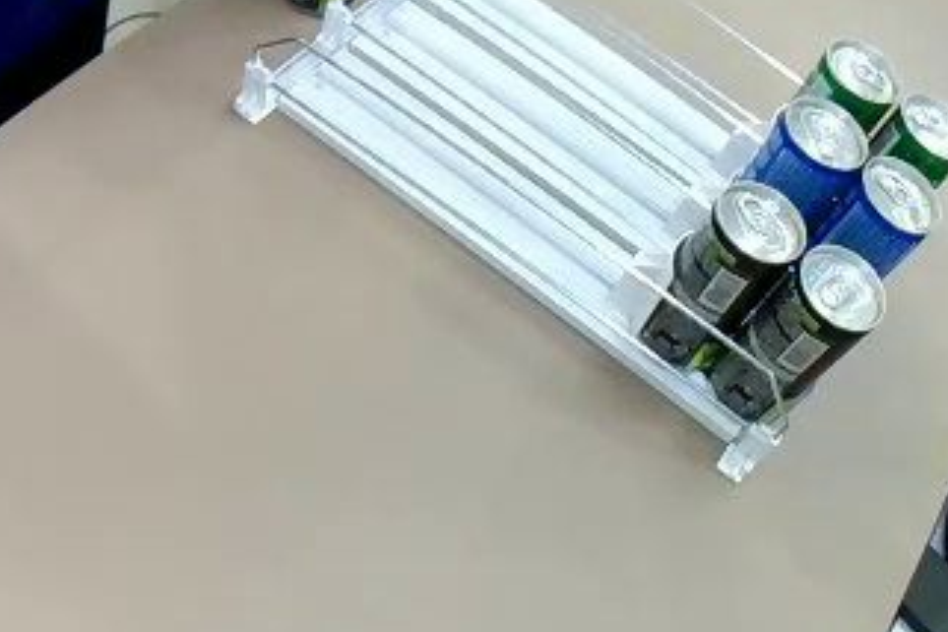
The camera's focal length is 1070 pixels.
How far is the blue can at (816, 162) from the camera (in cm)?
59.2
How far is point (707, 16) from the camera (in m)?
0.796
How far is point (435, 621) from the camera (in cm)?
52.1
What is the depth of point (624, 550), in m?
0.568
